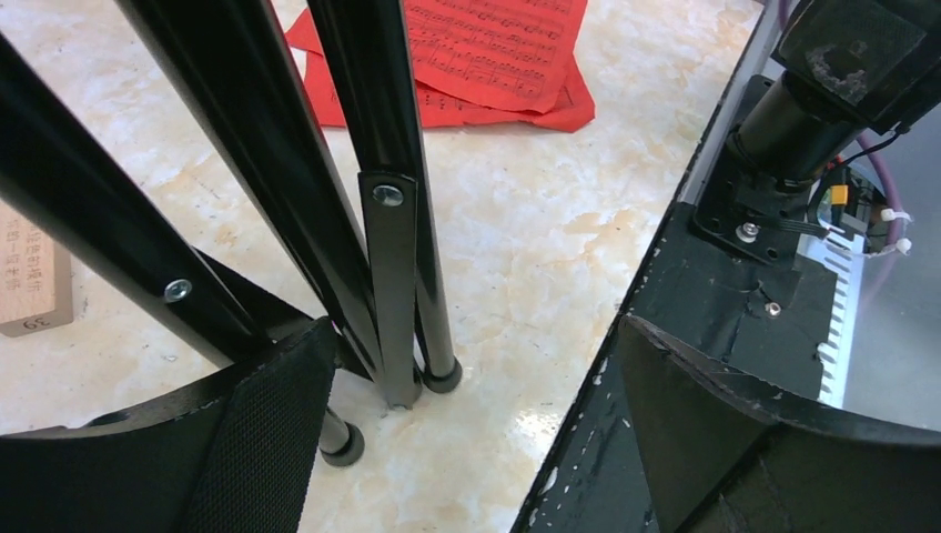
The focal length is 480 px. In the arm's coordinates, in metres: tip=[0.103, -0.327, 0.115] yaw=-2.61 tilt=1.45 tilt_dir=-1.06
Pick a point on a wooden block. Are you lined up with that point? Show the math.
Wooden block: pixel (33, 258)
Going straight down, the gripper lands at: (446, 419)
Error right in the image ≈ -0.202 m
Error up in the image ≈ 0.062 m
Image right, in the arm's axes = (cos(yaw), sin(yaw)) = (cos(-2.61), sin(-2.61)) = (-0.862, -0.507)
Image up, in the arm's axes = (-sin(yaw), cos(yaw)) = (0.507, -0.862)
Move = error right × image right + error up × image up = -0.202 × (-0.862, -0.507) + 0.062 × (0.507, -0.862) = (0.206, 0.049) m
New position = tip + move = (0.103, -0.327) + (0.206, 0.049) = (0.309, -0.278) m
Distance to move = √(0.206² + 0.049²) = 0.212 m
Lined up (within 0.02 m)? 0.212 ≥ 0.02, so no
